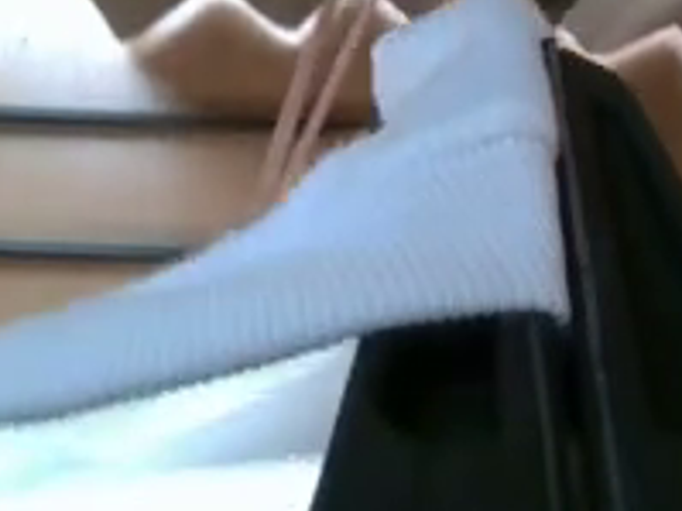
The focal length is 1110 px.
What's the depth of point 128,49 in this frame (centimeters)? 142 cm
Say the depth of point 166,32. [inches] 56 in
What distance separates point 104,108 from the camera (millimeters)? 1408 mm
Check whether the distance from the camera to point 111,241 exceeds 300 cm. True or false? false
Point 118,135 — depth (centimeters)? 141 cm
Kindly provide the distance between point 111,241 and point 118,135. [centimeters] 13 cm
